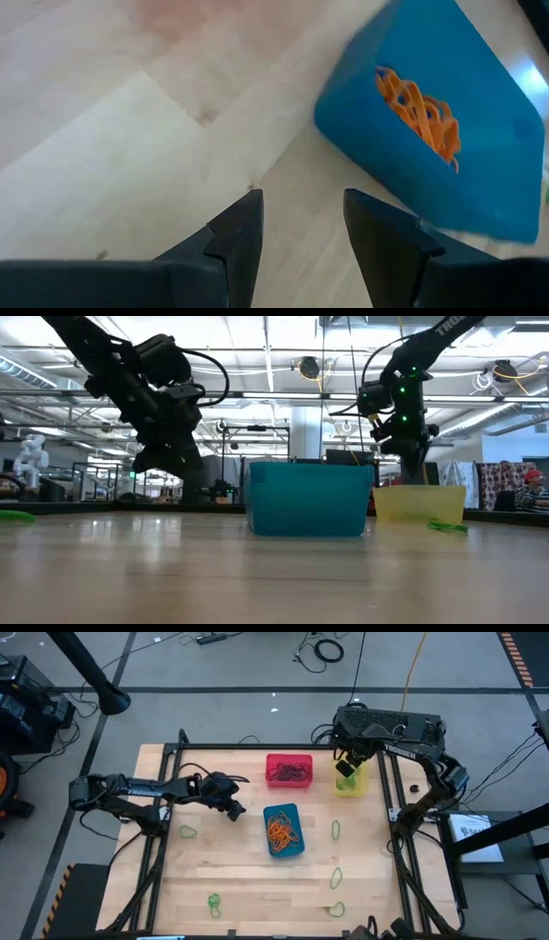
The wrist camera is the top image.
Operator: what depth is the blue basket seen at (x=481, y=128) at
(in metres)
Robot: 0.27 metres.
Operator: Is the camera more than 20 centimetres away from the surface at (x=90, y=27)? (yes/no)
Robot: No.
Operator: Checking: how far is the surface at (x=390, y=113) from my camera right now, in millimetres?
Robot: 148 millimetres.
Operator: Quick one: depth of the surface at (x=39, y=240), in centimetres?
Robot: 12 centimetres.
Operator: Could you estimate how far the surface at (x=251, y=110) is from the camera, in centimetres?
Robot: 18 centimetres.
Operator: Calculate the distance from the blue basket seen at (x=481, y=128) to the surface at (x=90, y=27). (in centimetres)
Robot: 33 centimetres.
